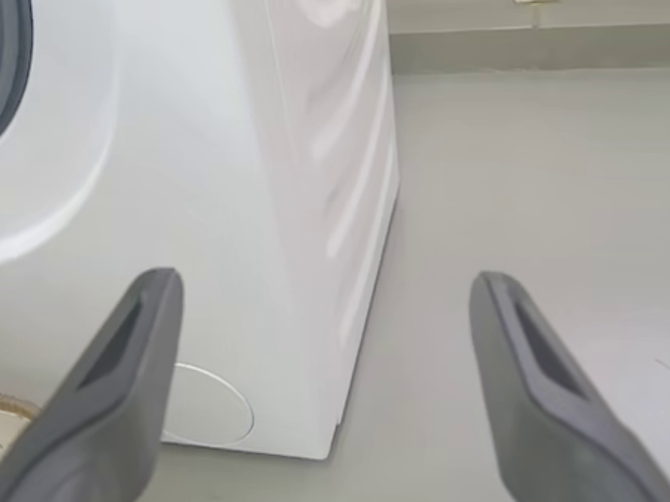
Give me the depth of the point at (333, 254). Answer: 59.0 centimeters.
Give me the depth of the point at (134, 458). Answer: 8.5 centimeters.
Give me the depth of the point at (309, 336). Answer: 53.4 centimeters.
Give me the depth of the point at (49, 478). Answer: 7.0 centimeters.
